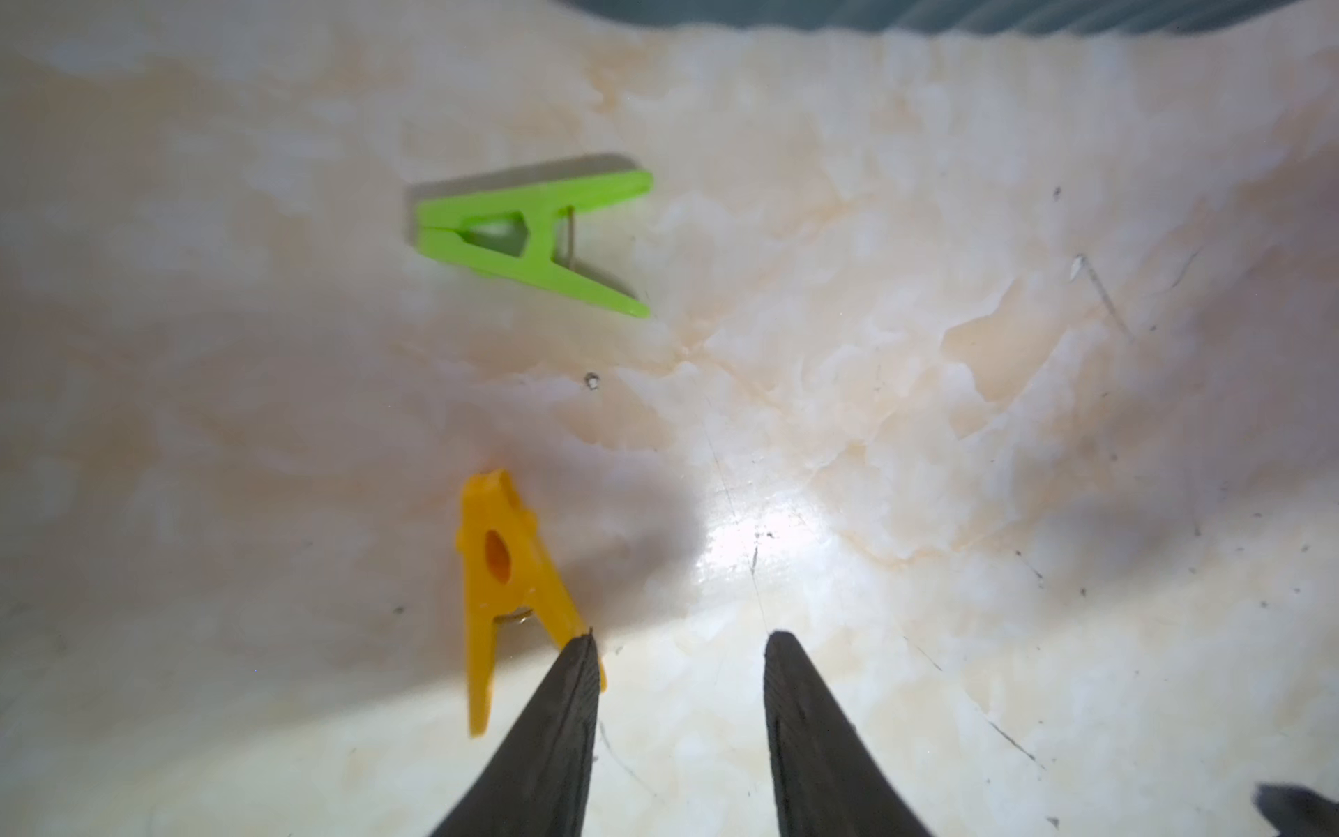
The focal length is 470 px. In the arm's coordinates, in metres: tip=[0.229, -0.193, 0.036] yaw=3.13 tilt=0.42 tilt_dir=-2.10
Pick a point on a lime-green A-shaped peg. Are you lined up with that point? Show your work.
Lime-green A-shaped peg: at (532, 232)
Where the gripper would land: (650, 605)
Offset right in the image: about -0.026 m
Offset up in the image: about 0.083 m
Image right, in the arm's axes = (cos(yaw), sin(yaw)) = (cos(3.13), sin(3.13)) = (-1.000, 0.012)
Image up, in the arm's axes = (-sin(yaw), cos(yaw)) = (-0.012, -1.000)
Move = offset right * image right + offset up * image up = -0.026 * (-1.000, 0.012) + 0.083 * (-0.012, -1.000) = (0.025, -0.083) m
Goal = tip + move = (0.229, -0.193) + (0.025, -0.083) = (0.254, -0.276) m
Length of the move = sqrt(0.025^2 + (-0.083)^2) = 0.087 m
Lined up (within 0.02 m)? 0.087 >= 0.02, so no
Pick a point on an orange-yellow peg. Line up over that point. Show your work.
Orange-yellow peg: at (501, 580)
Where the gripper would land: (650, 605)
Offset right in the image: about -0.034 m
Offset up in the image: about 0.016 m
Image right, in the arm's axes = (cos(yaw), sin(yaw)) = (cos(3.13), sin(3.13)) = (-1.000, 0.012)
Image up, in the arm's axes = (-sin(yaw), cos(yaw)) = (-0.012, -1.000)
Move = offset right * image right + offset up * image up = -0.034 * (-1.000, 0.012) + 0.016 * (-0.012, -1.000) = (0.034, -0.016) m
Goal = tip + move = (0.229, -0.193) + (0.034, -0.016) = (0.263, -0.209) m
Length of the move = sqrt(0.034^2 + (-0.016)^2) = 0.038 m
Lined up before the move (within 0.02 m)? 0.038 >= 0.02, so no
